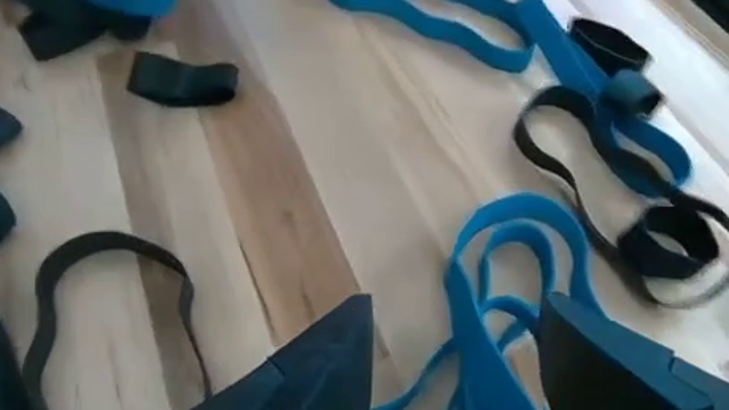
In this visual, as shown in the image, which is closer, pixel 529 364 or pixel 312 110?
pixel 529 364

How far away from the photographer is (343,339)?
0.080m

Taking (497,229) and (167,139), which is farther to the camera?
(167,139)

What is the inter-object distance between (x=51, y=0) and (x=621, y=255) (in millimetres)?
335

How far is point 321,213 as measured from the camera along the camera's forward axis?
0.258m

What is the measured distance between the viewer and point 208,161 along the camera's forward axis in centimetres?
27.4

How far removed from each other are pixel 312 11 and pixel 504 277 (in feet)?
0.710

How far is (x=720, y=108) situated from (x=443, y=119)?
18.0 centimetres

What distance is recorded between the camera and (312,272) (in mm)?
239

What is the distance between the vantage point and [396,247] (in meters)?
0.248

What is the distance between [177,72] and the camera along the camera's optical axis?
0.945 feet

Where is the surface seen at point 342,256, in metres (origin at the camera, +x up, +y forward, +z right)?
(-0.024, 0.244, -0.010)

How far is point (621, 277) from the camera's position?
0.787ft

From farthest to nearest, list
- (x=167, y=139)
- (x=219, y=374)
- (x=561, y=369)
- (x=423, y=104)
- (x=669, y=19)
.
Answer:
(x=669, y=19) → (x=423, y=104) → (x=167, y=139) → (x=219, y=374) → (x=561, y=369)

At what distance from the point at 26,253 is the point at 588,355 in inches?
9.76

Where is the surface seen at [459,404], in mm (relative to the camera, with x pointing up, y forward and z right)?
(-76, 191, 37)

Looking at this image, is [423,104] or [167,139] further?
[423,104]

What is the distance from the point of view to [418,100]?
303mm

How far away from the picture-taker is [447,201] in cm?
26.3

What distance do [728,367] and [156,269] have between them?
26.2 cm

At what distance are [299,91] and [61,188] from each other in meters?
0.130

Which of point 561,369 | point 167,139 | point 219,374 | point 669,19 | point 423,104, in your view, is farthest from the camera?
point 669,19

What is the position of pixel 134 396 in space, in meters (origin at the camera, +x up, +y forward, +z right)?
(-0.075, 0.208, -0.090)
